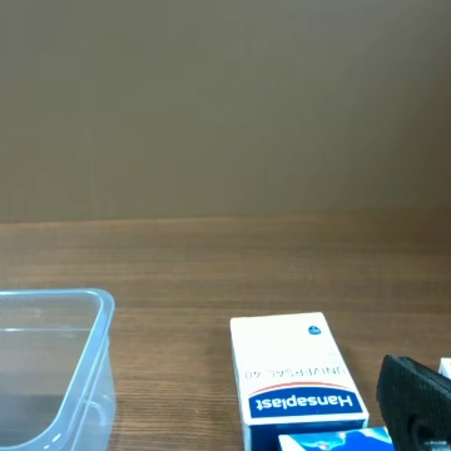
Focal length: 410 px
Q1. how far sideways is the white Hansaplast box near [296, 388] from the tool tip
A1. 7.0 cm right

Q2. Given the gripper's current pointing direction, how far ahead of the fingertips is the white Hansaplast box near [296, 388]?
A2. 13.6 cm

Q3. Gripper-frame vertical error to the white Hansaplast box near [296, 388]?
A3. 14.8 cm down

